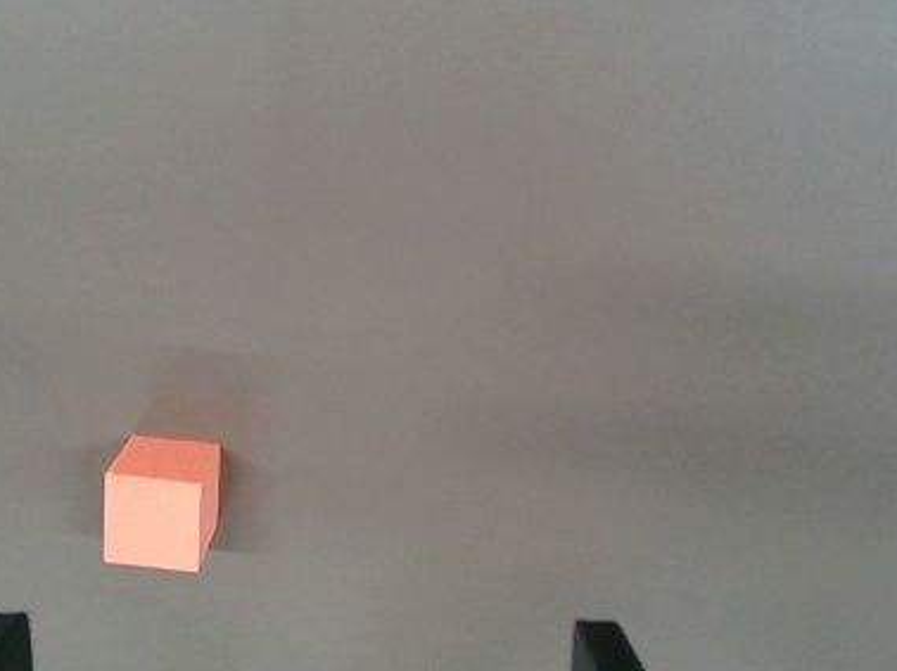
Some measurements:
The gripper tips — how far from the orange block? Report lengths in millimeters. Number only. 425
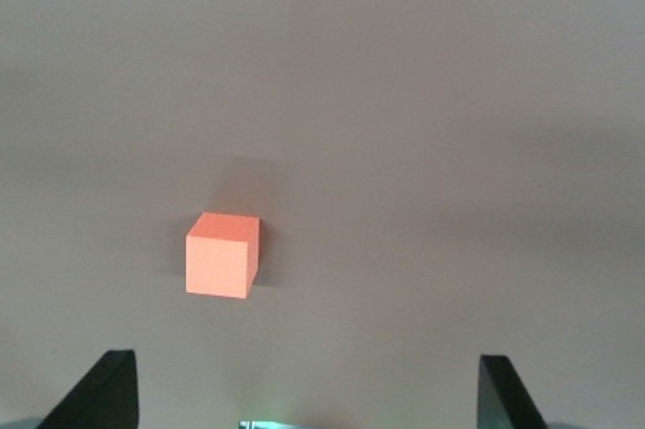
The gripper tips — how far from the orange block? Report lengths in millimeters. Number only. 415
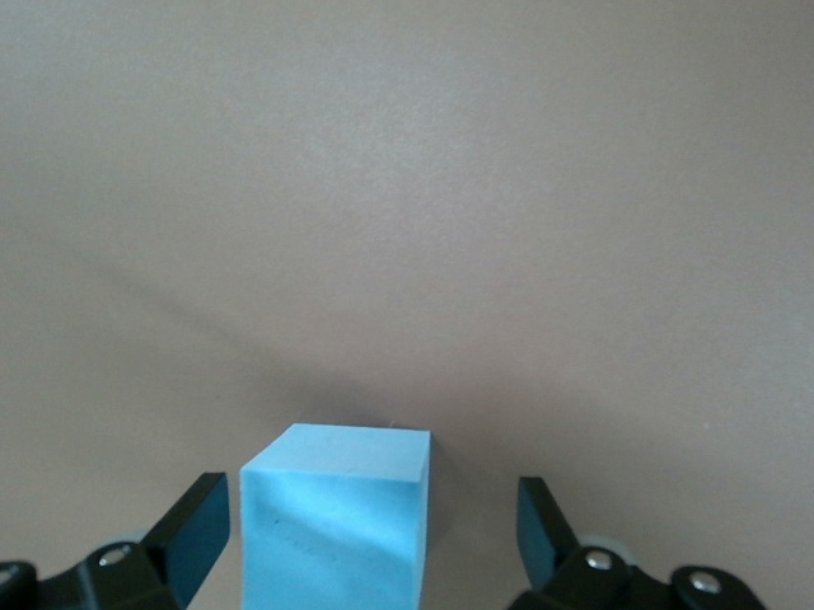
The gripper tips — how far from the blue block? Report lengths in millimeters. Number only. 15
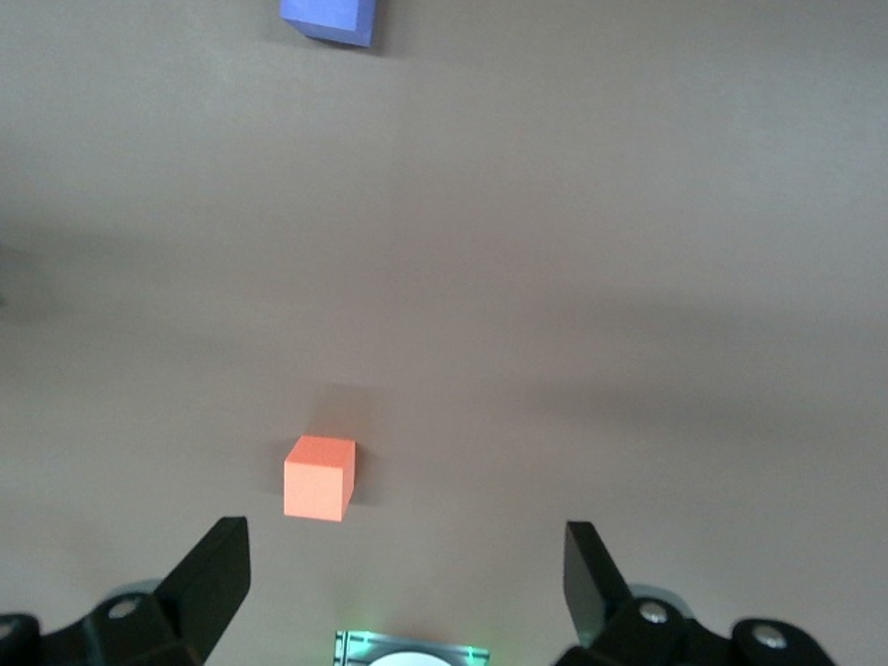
The gripper tips — how far from the orange block seen at x=319, y=465? Report lengths in millimeters. Number only. 399
